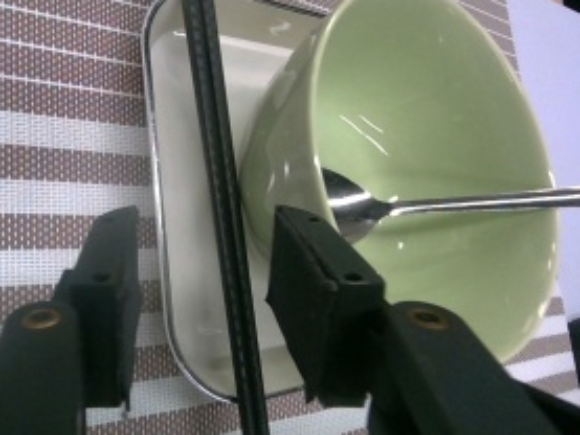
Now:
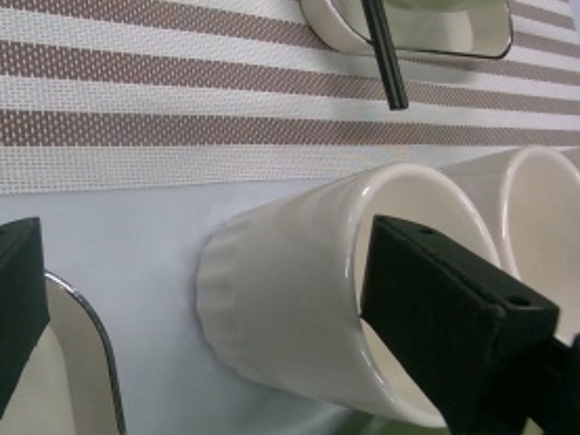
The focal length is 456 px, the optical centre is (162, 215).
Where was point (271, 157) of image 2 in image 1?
out of view
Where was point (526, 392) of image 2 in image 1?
on the gripper
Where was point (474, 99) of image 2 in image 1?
hidden
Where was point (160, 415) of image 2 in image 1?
out of view
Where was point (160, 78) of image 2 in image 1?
out of view
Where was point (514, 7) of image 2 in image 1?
hidden
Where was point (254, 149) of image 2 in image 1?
out of view
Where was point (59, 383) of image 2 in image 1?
out of view
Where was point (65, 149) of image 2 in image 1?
out of view
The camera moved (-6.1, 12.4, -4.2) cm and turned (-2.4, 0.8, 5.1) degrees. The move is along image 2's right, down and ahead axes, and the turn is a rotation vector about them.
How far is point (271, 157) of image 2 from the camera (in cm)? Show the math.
Same point in image 1: out of view, so can't triangulate
Depth by eye ~ 18.2 cm
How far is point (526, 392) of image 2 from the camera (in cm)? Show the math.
Same point in image 1: it moves with the camera, so can't triangulate
Depth by eye ~ 6.8 cm
